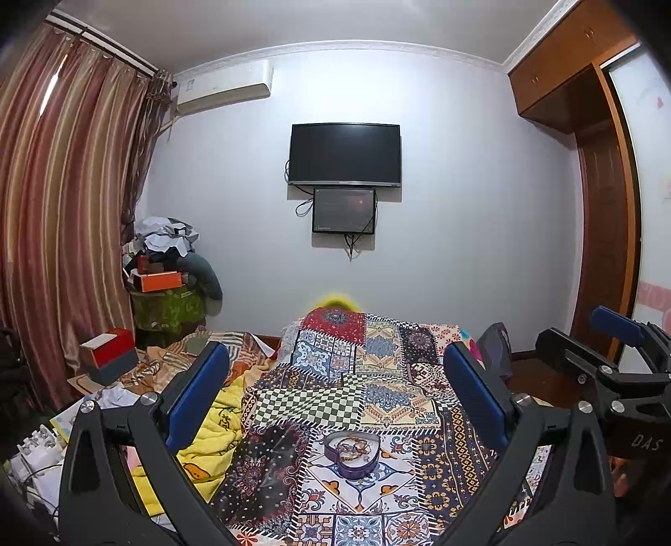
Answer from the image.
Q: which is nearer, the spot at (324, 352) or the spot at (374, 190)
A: the spot at (324, 352)
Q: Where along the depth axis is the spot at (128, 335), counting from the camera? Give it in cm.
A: about 91 centimetres
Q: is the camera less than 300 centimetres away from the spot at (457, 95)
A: yes
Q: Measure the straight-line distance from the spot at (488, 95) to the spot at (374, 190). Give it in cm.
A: about 134 centimetres
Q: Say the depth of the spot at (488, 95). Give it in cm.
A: about 143 centimetres
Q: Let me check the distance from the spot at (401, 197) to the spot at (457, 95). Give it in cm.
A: about 99 centimetres
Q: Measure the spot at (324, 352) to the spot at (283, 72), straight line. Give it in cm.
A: about 198 centimetres
